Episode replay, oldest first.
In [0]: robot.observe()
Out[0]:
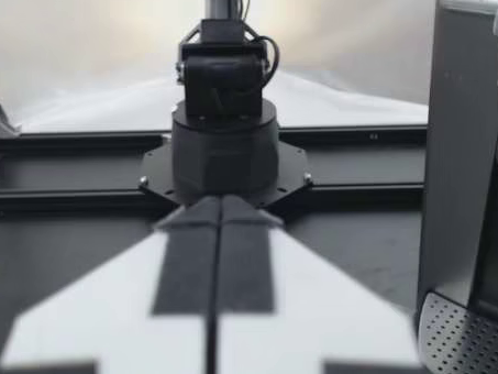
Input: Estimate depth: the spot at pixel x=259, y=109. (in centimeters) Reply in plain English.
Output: In camera coordinates, the spot at pixel x=259, y=109 has a depth of 75.8 centimetres.
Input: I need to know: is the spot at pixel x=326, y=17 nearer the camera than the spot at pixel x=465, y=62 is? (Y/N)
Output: N
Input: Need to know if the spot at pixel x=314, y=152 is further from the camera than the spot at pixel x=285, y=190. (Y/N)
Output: Y
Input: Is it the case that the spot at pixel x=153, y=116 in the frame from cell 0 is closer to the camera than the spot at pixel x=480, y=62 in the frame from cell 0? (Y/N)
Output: N
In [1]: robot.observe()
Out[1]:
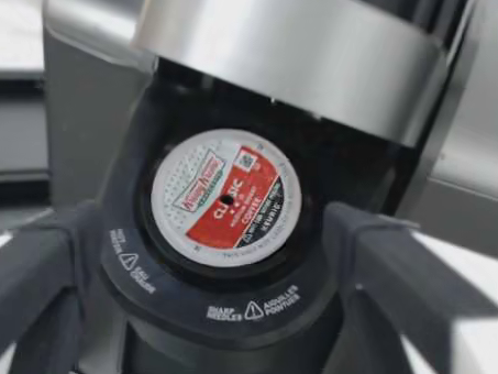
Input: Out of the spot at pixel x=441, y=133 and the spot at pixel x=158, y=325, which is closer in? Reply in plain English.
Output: Weighing the spot at pixel x=441, y=133 against the spot at pixel x=158, y=325 for camera distance, the nearer is the spot at pixel x=158, y=325.
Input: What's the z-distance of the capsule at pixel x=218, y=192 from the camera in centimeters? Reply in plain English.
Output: The camera sees the capsule at pixel x=218, y=192 at a depth of 23.6 centimetres.
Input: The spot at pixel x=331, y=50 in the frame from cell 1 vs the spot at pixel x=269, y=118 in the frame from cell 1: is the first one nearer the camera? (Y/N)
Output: Y
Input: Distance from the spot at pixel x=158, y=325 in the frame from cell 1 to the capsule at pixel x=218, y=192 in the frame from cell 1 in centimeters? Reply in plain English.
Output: The distance of the capsule at pixel x=218, y=192 in the frame from cell 1 from the spot at pixel x=158, y=325 in the frame from cell 1 is about 4.8 centimetres.
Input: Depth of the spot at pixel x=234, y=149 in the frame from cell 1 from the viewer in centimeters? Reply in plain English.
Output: Seen from the camera, the spot at pixel x=234, y=149 in the frame from cell 1 lies at a depth of 23.9 centimetres.
